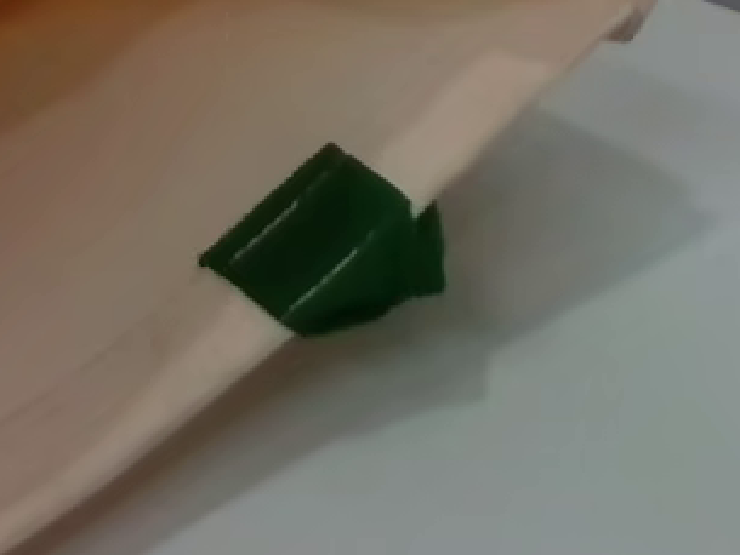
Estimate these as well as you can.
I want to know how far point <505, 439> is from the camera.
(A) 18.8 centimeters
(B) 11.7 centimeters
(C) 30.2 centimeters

(C)

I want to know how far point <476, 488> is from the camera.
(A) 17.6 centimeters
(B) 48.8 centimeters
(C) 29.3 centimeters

(C)

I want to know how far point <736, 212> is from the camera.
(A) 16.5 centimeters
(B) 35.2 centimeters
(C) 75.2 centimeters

(B)

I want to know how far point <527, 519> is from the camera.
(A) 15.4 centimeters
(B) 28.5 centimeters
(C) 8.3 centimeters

(B)

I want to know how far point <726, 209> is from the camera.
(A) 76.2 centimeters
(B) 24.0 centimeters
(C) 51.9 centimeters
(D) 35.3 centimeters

(D)

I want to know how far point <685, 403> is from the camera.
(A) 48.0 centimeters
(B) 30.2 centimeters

(B)

